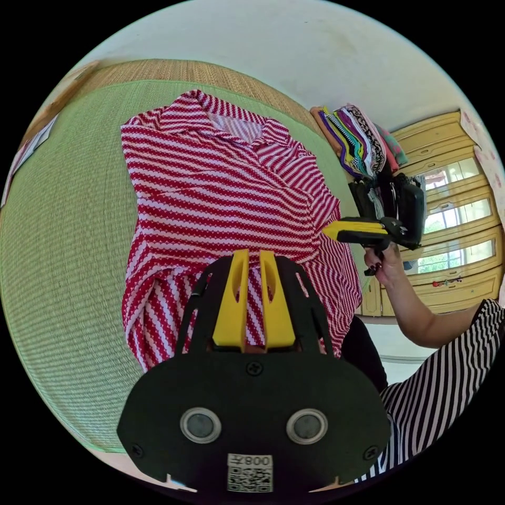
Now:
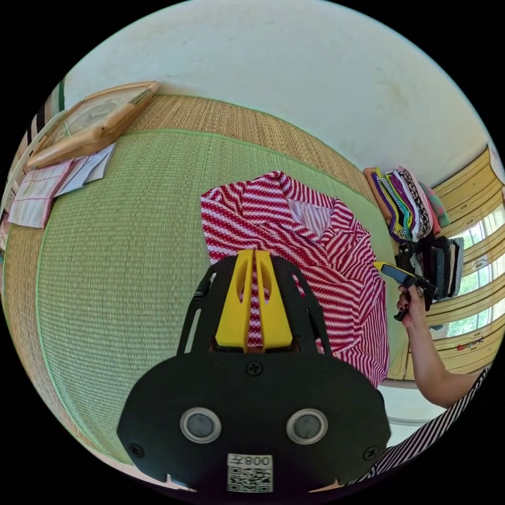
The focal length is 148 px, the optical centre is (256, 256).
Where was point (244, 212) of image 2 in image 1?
[162, 127]
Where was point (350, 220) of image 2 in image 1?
[287, 136]
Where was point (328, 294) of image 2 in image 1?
[262, 191]
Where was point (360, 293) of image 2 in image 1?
[307, 200]
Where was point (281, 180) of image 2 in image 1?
[199, 97]
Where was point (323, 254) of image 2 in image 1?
[253, 156]
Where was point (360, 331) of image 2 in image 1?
[317, 241]
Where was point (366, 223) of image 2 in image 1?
[311, 147]
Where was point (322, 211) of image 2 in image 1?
[251, 125]
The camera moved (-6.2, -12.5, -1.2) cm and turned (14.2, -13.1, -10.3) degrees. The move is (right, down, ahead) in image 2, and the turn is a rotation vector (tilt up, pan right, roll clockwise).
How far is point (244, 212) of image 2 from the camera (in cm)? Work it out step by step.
Match in image 1: (162, 127)
Lens distortion: too large to triangulate
Estimated depth ≈ 27.3 cm
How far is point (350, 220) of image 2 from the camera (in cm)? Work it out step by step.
Match in image 1: (287, 136)
Lens distortion: too large to triangulate
Estimated depth ≈ 41.5 cm
